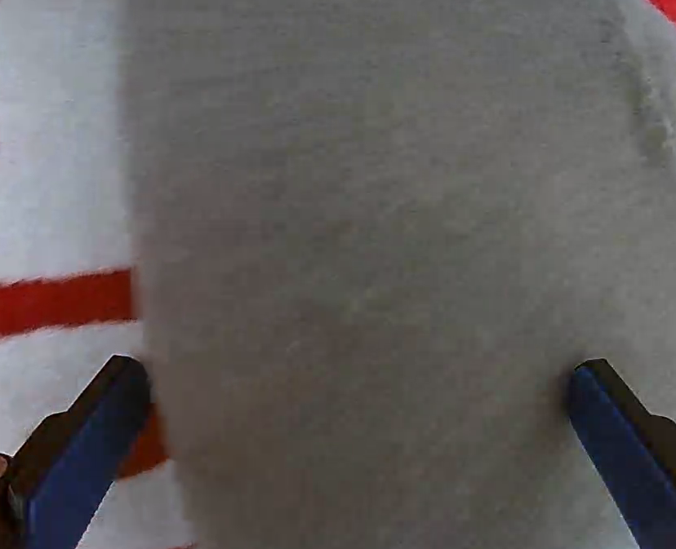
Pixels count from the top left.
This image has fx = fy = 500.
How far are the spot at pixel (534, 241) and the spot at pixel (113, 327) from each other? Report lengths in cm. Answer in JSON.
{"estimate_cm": 11.0}
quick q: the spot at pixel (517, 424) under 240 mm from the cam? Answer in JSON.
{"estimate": true}
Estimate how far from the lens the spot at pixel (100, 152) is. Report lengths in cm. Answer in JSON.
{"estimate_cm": 11.3}
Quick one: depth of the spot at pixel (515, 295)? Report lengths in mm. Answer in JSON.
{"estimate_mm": 121}
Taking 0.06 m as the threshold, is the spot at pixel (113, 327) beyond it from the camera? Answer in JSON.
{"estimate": true}
